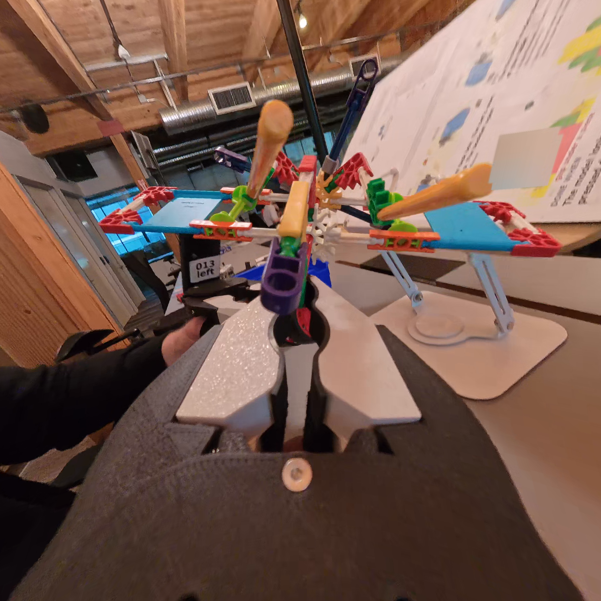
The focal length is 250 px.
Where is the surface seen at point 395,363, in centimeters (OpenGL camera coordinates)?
(3.0, -2.0, -7.9)

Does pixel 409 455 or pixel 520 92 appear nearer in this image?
pixel 409 455

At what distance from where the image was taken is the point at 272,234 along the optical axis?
131 mm

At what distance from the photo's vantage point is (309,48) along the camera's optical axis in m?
3.744

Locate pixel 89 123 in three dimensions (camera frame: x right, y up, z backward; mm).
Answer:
(-3343, 2811, -4005)

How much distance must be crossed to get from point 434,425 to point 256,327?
0.203ft

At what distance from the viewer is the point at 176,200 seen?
0.568 feet

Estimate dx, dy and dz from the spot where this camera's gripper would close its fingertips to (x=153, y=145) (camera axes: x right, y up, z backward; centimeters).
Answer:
(-283.0, 297.2, -471.3)

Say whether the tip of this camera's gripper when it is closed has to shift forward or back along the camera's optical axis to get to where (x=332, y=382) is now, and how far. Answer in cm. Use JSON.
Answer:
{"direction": "back", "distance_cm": 8.0}

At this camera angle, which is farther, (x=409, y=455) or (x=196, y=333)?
(x=196, y=333)

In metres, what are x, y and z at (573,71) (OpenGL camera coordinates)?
(0.204, 0.171, -0.188)

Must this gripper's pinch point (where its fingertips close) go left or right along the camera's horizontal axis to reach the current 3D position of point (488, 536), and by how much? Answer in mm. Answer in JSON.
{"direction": "right", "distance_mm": 31}

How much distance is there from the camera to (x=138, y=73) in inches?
144.08

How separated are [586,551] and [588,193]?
0.219 meters

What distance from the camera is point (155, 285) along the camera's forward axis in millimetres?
2232

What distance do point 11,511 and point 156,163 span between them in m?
2.919

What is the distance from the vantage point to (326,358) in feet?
0.264

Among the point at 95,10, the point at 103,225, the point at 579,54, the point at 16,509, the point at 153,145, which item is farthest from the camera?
the point at 153,145

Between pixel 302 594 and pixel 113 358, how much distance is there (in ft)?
1.515

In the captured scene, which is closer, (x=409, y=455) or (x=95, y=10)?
(x=409, y=455)

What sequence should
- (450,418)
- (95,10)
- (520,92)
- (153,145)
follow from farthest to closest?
(153,145) > (95,10) > (520,92) > (450,418)

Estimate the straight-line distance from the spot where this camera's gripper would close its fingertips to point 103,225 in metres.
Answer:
0.124

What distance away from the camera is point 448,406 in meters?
0.067

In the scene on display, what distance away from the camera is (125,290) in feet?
16.088

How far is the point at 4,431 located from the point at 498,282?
620 millimetres

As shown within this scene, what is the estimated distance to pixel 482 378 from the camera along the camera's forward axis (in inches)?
10.80

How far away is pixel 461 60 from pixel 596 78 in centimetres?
17.6
